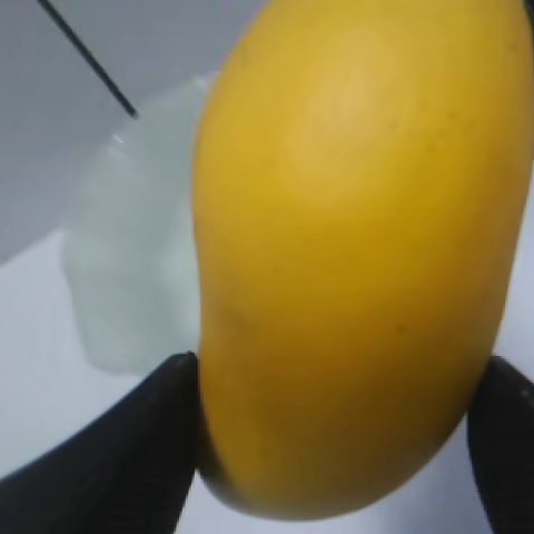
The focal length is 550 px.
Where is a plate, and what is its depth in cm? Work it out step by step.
Position in the image: (134, 268)
Edges: (125, 374), (142, 106)
Apparent size = √((142 - 125)² + (374 - 106)²) = 269 px
Real size ≈ 16.0 cm
Depth = focal length · real size / apparent size = 550 · 16.0 / 269 = 32.7 cm
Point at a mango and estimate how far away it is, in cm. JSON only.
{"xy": [355, 223], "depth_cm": 7.4}
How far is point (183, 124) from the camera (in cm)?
34.6
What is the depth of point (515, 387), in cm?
10.0
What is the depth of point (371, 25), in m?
0.074
